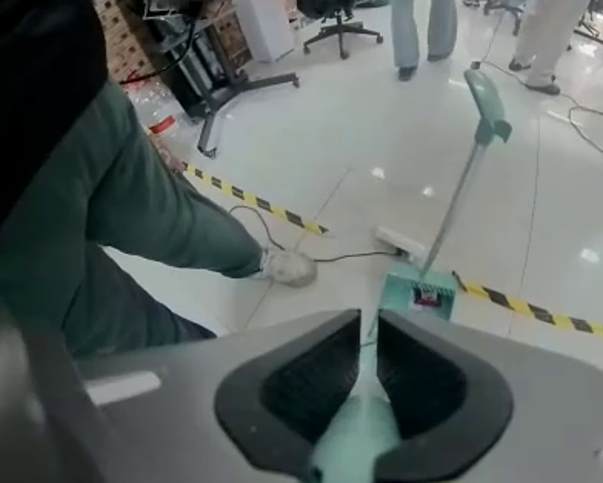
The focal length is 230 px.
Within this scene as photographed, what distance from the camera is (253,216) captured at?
104.2cm

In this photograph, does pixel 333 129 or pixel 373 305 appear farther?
pixel 333 129

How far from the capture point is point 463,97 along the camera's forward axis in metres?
0.925

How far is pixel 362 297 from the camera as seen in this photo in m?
0.755

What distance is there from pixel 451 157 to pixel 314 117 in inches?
30.56

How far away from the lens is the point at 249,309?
34.62 inches

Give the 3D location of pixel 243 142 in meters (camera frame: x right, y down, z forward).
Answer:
(-0.351, -0.550, 1.283)

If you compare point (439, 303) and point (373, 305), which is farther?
point (373, 305)

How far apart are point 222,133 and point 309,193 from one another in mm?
831

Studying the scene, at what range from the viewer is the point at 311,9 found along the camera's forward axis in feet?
3.947

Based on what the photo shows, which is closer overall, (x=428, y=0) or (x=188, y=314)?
(x=188, y=314)

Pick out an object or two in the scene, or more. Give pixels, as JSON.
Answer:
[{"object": "thin green broom handle", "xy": [356, 448]}]

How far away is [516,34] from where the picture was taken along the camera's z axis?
1028 mm

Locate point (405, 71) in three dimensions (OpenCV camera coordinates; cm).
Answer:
(60.3, -107.6, 111.2)

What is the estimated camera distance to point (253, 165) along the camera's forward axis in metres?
1.176

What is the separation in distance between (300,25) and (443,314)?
8.376ft

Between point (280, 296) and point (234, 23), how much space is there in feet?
7.517

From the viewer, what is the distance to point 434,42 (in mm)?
1043
